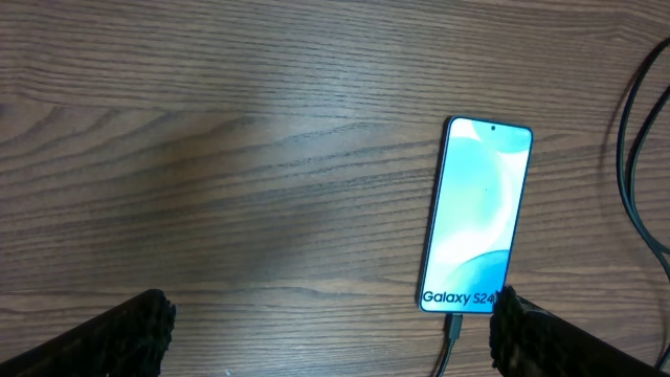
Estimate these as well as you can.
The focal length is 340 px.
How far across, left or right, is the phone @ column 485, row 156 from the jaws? 11.7 centimeters to the right.
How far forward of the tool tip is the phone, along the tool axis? Approx. 17.9 centimeters.
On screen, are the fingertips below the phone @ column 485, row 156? Yes.
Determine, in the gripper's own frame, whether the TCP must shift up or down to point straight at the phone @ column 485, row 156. Down.
